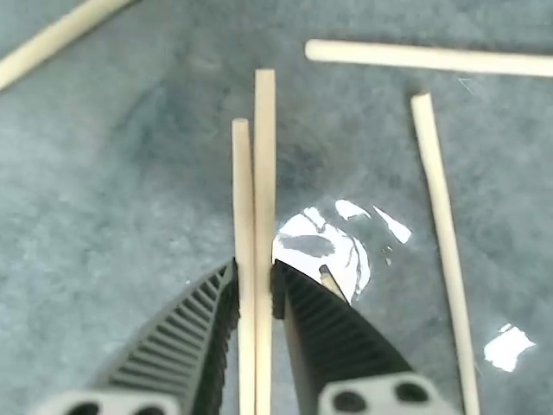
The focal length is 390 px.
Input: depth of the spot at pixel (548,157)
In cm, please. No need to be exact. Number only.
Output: 13
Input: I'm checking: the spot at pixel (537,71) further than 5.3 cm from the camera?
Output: yes
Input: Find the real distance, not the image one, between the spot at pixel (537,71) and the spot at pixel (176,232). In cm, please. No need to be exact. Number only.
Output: 13
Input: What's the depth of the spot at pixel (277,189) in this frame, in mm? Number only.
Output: 139
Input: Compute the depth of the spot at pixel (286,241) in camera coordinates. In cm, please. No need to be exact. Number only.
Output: 15
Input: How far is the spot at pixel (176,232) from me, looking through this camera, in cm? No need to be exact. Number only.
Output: 15
